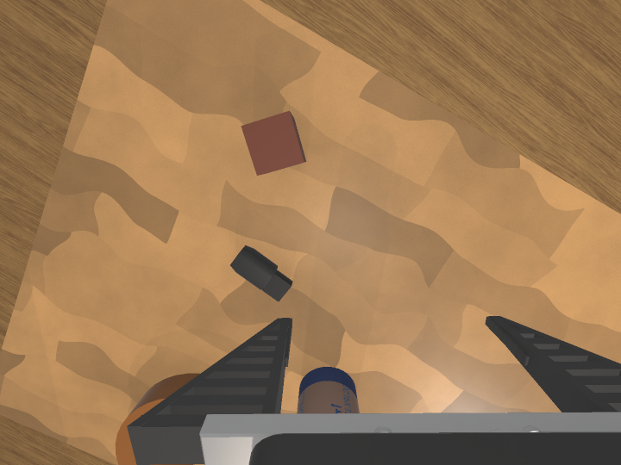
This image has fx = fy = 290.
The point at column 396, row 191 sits 18.9 cm from the camera.
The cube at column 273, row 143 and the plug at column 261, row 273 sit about 8.2 cm from each other.
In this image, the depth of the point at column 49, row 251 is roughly 20.9 cm.
